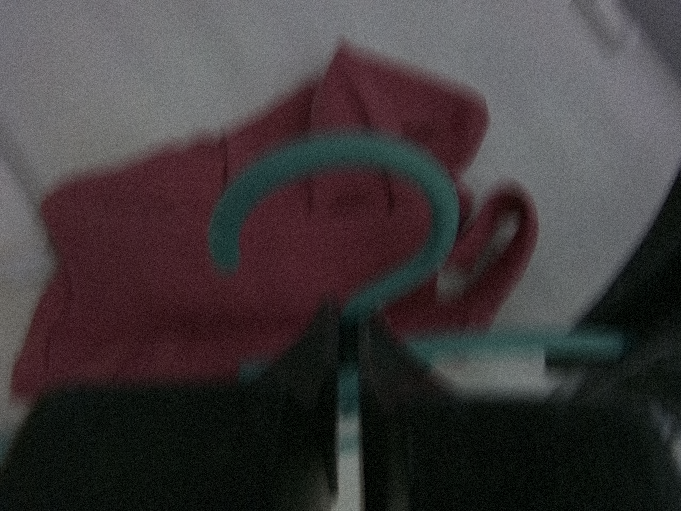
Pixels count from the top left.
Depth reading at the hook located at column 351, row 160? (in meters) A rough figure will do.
Approximately 0.09 metres.
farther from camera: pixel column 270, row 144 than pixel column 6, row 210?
Yes.
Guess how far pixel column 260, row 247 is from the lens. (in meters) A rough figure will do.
Approximately 0.24 metres.
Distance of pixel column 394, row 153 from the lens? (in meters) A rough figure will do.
Approximately 0.09 metres.
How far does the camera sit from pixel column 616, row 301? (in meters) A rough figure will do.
Approximately 0.18 metres.
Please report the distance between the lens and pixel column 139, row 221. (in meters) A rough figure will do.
Approximately 0.22 metres.
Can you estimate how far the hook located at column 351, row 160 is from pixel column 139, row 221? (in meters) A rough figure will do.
Approximately 0.17 metres.
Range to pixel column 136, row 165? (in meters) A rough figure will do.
Approximately 0.24 metres.
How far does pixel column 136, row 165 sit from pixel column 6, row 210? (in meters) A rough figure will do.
Approximately 0.07 metres.
